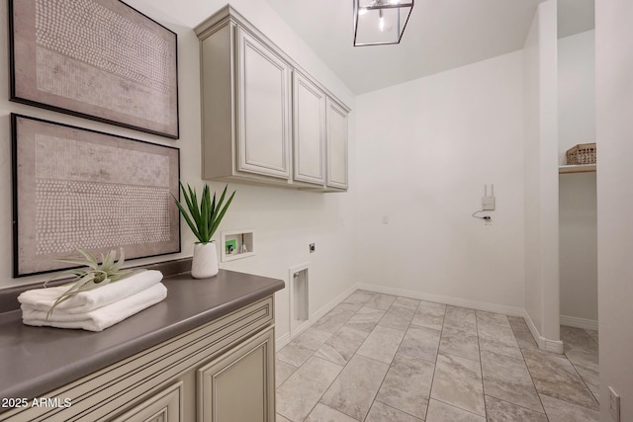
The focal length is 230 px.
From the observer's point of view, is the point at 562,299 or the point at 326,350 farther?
the point at 562,299

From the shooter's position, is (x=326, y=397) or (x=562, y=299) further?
(x=562, y=299)

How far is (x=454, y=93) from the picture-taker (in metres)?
2.83

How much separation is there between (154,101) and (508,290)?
3.61m

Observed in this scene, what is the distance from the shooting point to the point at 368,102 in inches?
134

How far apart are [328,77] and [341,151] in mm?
1036

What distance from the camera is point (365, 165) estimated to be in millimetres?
3424

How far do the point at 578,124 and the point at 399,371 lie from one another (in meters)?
2.88

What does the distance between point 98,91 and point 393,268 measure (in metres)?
3.28

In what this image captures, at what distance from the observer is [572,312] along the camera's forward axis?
7.64ft

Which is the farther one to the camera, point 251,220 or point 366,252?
point 366,252

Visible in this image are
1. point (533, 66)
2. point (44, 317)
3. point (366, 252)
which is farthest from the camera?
point (366, 252)

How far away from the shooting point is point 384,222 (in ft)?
10.8

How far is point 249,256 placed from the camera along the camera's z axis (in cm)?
172

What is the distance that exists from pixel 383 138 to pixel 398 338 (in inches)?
98.6

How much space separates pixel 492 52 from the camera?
2555 millimetres

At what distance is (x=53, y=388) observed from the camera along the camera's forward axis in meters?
0.48

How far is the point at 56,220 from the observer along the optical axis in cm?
88

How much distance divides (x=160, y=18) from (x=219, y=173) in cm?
87

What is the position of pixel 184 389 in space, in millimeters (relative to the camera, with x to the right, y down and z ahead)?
(-421, 571, 733)

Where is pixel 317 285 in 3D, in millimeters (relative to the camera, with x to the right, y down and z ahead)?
(17, 829, 2568)

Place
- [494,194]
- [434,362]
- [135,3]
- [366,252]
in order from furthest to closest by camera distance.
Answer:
[366,252] > [494,194] > [434,362] > [135,3]

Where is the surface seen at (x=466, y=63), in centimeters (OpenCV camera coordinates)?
(179, -176, 275)
